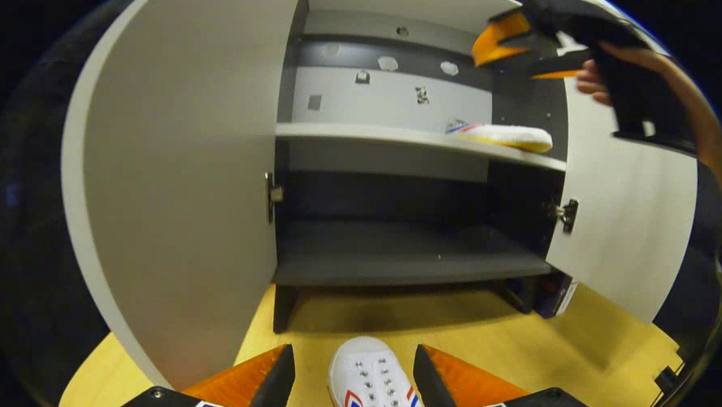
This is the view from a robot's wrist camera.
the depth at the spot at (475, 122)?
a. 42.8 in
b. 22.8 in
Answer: b.
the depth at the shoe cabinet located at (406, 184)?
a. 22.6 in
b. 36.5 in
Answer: a.
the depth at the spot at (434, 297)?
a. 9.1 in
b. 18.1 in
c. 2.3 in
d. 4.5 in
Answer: b.
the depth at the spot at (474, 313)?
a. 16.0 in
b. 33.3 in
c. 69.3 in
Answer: a.
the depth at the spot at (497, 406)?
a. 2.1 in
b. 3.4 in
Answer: a.
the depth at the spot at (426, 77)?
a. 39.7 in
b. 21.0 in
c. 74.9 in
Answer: b.
